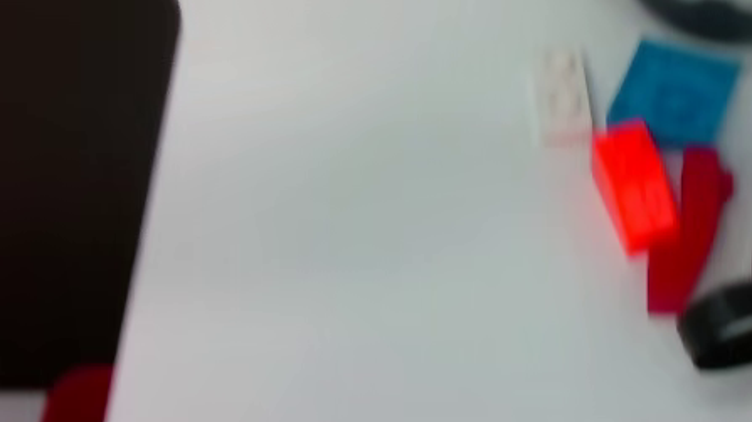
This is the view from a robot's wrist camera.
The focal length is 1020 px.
**Is the red block near (635, 187) too wide for the jaws at an opening of 1.2 inches? True or false?**
False

**To place the red block near (635, 187) at the horizontal centre of the image, should we move it left or right?**
Left

